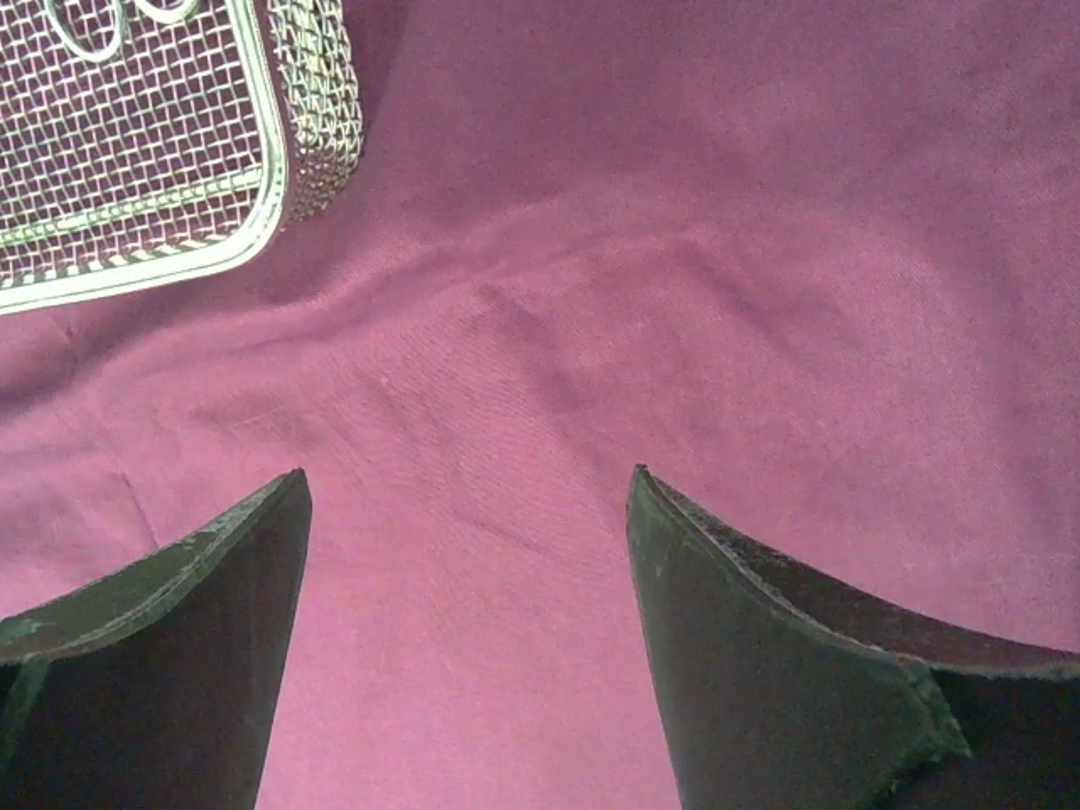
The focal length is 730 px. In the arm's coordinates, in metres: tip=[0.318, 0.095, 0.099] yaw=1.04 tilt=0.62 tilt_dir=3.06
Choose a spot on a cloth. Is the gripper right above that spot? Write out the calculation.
Cloth: pixel (753, 245)
Where the gripper would land: (549, 371)
Offset right in the picture: about 0.055 m
Offset up in the picture: about 0.041 m
Picture right, in the arm's axes = (cos(yaw), sin(yaw)) = (cos(1.04), sin(1.04)) = (0.506, 0.862)
Picture up, in the arm's axes = (-sin(yaw), cos(yaw)) = (-0.862, 0.506)
Move = offset right * picture right + offset up * picture up = 0.055 * (0.506, 0.862) + 0.041 * (-0.862, 0.506) = (-0.008, 0.068) m
Target = tip + move = (0.318, 0.095) + (-0.008, 0.068) = (0.310, 0.163) m
Length of the move = sqrt((-0.008)^2 + 0.068^2) = 0.068 m
Lined up (within 0.02 m)? 0.068 >= 0.02, so no
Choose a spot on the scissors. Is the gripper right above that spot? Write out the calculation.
Scissors: pixel (112, 49)
Where the gripper would land: (549, 371)
Offset right in the picture: about -0.141 m
Offset up in the picture: about 0.094 m
Picture right, in the arm's axes = (cos(yaw), sin(yaw)) = (cos(1.04), sin(1.04)) = (0.506, 0.862)
Picture up, in the arm's axes = (-sin(yaw), cos(yaw)) = (-0.862, 0.506)
Move = offset right * picture right + offset up * picture up = -0.141 * (0.506, 0.862) + 0.094 * (-0.862, 0.506) = (-0.152, -0.074) m
Target = tip + move = (0.318, 0.095) + (-0.152, -0.074) = (0.166, 0.021) m
Length of the move = sqrt((-0.152)^2 + (-0.074)^2) = 0.169 m
Lined up (within 0.02 m)? 0.169 >= 0.02, so no
